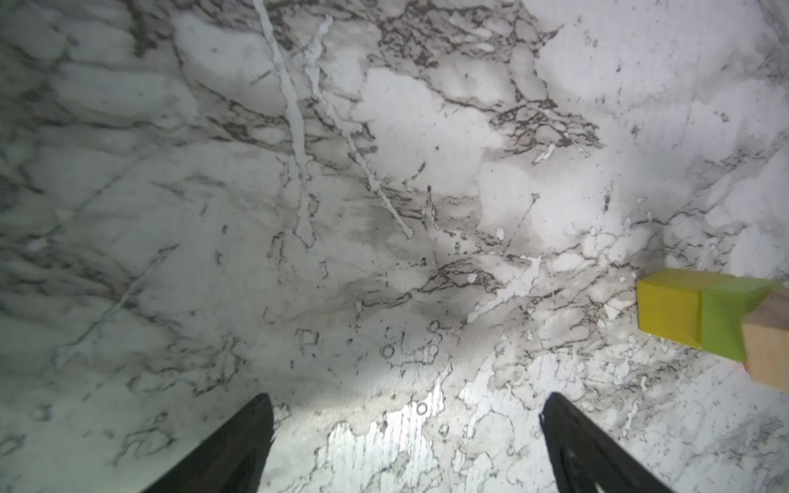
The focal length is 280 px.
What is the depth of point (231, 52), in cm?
9.0
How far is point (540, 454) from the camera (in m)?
0.147
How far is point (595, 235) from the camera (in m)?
0.149
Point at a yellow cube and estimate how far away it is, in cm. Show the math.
Pixel: (667, 291)
Opposite edges: (666, 338), (688, 270)
Apparent span = sqrt((688 - 666)**2 + (338 - 270)**2) = 71 px
Actual span ~ 3.8 cm
Distance from the camera = focal length * actual span / apparent span = 280 * 3.8 / 71 = 15.0 cm
